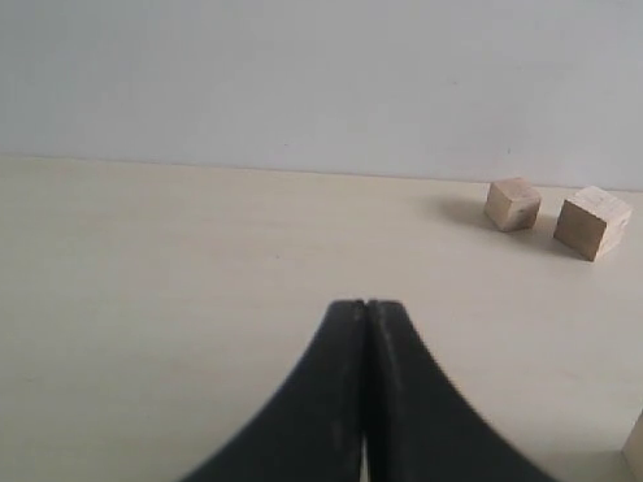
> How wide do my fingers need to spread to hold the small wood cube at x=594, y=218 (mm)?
roughly 66mm
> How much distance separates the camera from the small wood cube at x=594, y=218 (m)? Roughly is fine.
roughly 0.63m
